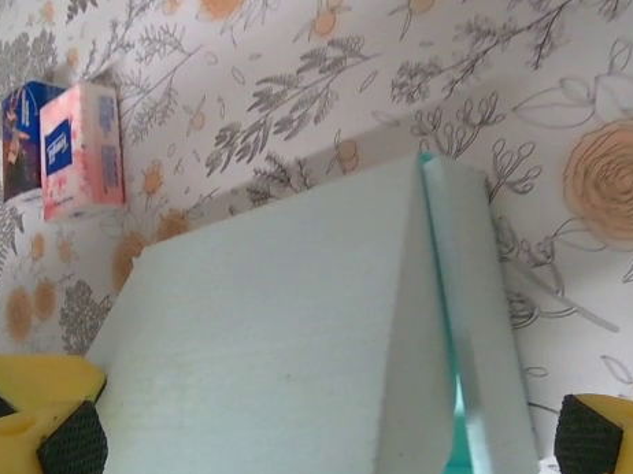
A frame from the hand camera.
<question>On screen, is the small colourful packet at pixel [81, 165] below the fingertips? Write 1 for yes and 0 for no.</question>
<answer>0</answer>
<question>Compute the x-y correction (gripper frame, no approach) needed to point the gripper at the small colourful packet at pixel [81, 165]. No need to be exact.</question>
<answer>14 cm to the left; 3 cm down</answer>
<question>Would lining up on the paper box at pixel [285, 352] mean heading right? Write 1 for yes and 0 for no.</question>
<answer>0</answer>
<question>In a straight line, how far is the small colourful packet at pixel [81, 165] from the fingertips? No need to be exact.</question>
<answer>About 26 cm</answer>
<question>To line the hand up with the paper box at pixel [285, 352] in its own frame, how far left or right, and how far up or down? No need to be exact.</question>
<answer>1 cm to the left; 2 cm down</answer>
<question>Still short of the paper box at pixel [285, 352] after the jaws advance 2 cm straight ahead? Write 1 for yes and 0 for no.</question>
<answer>1</answer>
